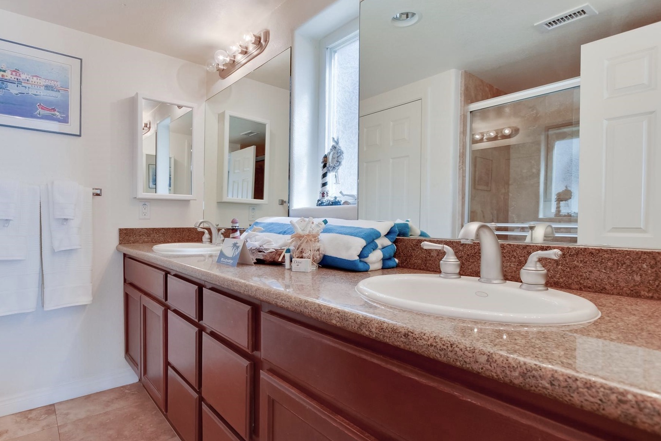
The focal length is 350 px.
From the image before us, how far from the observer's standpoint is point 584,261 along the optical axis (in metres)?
0.89

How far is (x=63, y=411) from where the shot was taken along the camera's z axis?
6.06ft

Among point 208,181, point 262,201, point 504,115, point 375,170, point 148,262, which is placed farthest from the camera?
point 208,181

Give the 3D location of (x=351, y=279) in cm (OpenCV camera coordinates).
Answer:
(6, 17, 103)

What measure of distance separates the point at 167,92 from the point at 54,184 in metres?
0.98

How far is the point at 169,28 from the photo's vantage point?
2080 millimetres

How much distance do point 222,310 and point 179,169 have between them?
165 cm

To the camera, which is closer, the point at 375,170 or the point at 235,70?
the point at 375,170

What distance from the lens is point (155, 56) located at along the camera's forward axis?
7.74 feet

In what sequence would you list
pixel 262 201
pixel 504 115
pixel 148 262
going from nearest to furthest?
pixel 504 115, pixel 148 262, pixel 262 201

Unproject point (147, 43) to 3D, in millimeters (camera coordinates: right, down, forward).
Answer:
(-1195, -1152, 2238)

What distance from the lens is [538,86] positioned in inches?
38.8

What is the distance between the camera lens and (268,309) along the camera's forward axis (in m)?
0.90

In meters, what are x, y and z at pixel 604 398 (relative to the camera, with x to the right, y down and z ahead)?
(0.27, 0.18, 0.37)

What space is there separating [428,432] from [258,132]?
1884mm

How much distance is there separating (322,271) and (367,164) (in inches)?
21.4

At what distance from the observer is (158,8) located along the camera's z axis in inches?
74.2

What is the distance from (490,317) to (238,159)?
6.36 ft

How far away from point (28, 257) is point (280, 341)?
178cm

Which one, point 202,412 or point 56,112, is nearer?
point 202,412

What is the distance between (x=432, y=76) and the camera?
4.04 ft

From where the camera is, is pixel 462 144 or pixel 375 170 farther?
pixel 375 170

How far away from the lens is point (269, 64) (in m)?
2.02
